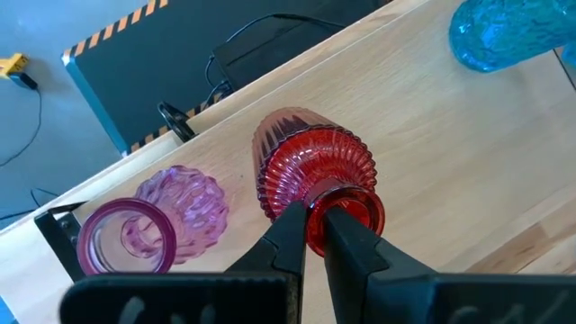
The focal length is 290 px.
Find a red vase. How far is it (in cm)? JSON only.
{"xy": [315, 163], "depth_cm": 11.8}
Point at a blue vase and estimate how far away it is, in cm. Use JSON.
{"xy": [505, 31], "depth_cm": 19.1}
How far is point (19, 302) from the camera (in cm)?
34.9
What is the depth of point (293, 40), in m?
0.73
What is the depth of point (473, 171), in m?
0.24
